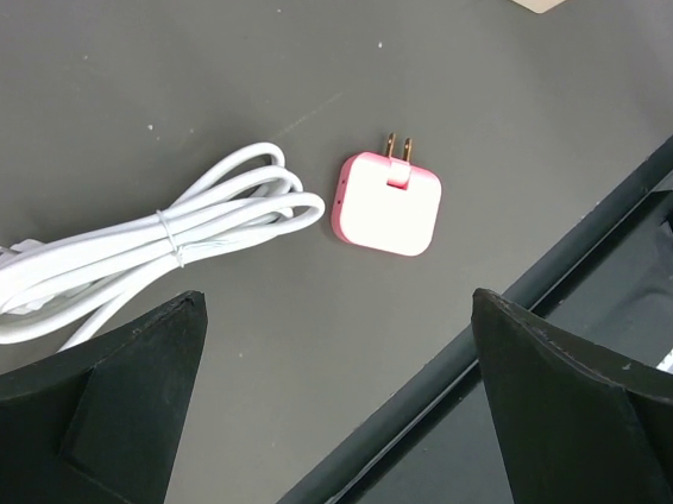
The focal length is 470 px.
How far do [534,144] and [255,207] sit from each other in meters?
0.221

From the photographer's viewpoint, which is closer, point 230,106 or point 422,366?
point 230,106

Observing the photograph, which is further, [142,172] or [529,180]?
[529,180]

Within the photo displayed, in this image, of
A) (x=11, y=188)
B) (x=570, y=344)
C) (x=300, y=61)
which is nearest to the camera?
(x=570, y=344)

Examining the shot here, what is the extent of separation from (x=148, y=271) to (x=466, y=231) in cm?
21.0

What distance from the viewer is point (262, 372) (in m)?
0.283

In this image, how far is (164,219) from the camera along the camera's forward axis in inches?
8.95

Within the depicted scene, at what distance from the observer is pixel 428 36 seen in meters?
0.301

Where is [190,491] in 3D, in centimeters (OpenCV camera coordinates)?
(-8.6, 14.1, 27.4)

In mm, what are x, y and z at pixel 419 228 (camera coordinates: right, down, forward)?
(52, -15, 292)

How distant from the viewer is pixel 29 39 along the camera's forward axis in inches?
8.80

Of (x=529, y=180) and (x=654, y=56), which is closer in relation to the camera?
(x=529, y=180)

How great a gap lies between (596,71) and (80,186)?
0.370 meters

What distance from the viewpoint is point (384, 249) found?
11.25 inches

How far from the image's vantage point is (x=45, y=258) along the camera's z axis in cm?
19.8

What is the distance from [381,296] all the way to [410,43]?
166mm

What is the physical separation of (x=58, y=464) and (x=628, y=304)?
1.388 ft

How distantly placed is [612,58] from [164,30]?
0.332 meters

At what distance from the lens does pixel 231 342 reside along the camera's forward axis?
0.900ft

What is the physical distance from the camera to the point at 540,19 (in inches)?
13.05

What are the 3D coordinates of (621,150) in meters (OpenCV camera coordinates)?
(0.231, -0.082, 0.372)

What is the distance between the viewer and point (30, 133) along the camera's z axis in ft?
0.747

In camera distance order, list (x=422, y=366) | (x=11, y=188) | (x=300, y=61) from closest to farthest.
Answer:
1. (x=11, y=188)
2. (x=300, y=61)
3. (x=422, y=366)
